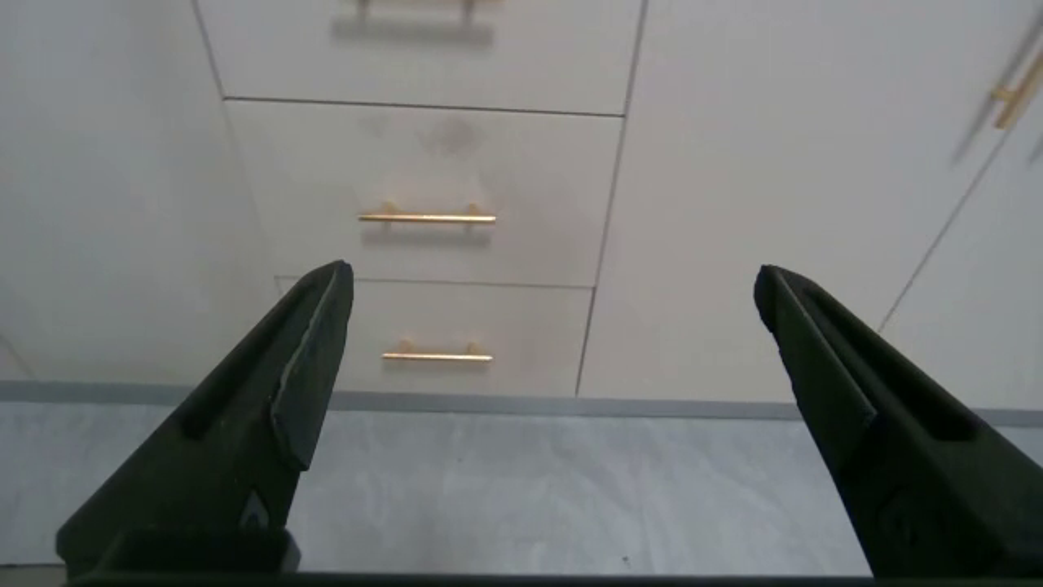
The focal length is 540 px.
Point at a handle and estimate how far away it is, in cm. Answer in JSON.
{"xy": [388, 214], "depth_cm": 62.5}
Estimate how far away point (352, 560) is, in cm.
68.2
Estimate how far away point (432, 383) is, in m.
0.83
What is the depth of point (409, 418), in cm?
83.6
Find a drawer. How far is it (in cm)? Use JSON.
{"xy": [338, 160], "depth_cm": 58.0}
